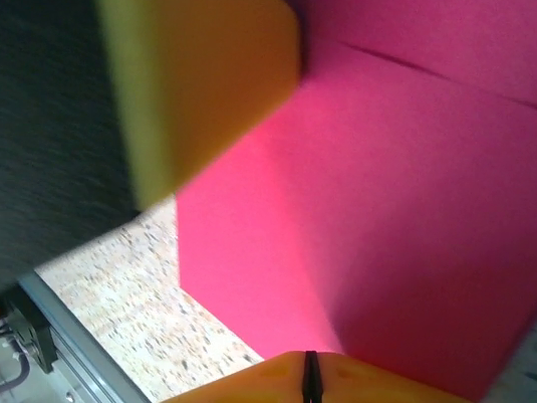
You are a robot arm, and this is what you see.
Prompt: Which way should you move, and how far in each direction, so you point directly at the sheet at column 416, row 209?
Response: That's 1.9 cm right and 4.3 cm up.

